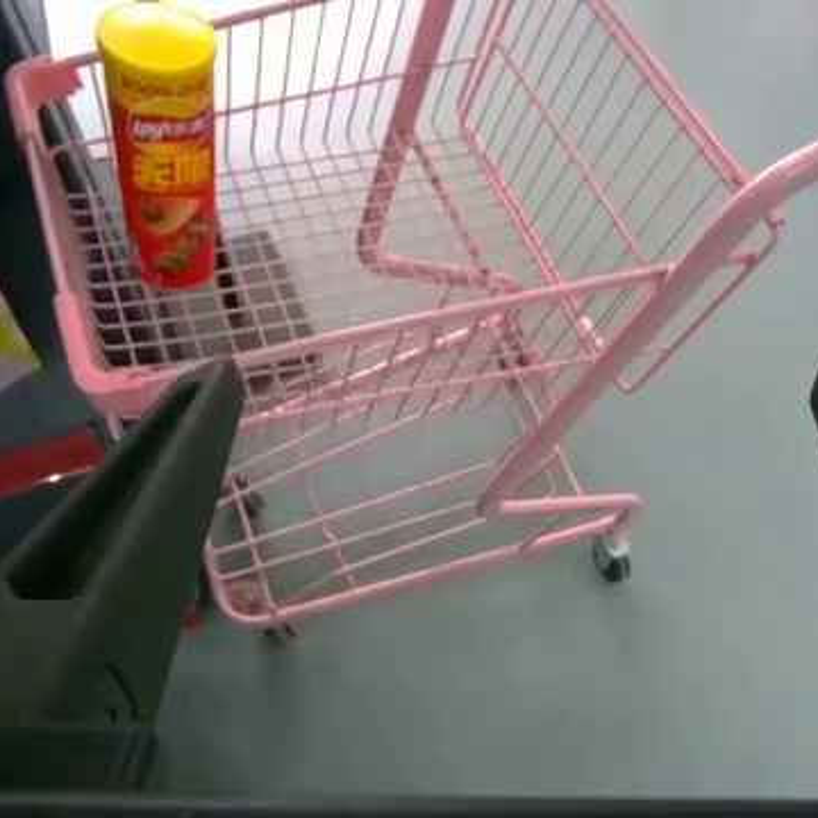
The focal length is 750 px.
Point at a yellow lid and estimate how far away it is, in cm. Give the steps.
Position in the image: (155, 37)
Endpoints: (96, 38), (214, 38)
Span in the image = 214 − 96 = 118 px
Real span ≈ 6.7 cm
Distance from the camera = focal length × real span ÷ span in the image = 750 × 6.7 ÷ 118 = 42.6 cm
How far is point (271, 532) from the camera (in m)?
1.06
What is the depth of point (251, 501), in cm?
108.8
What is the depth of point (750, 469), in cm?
129.1
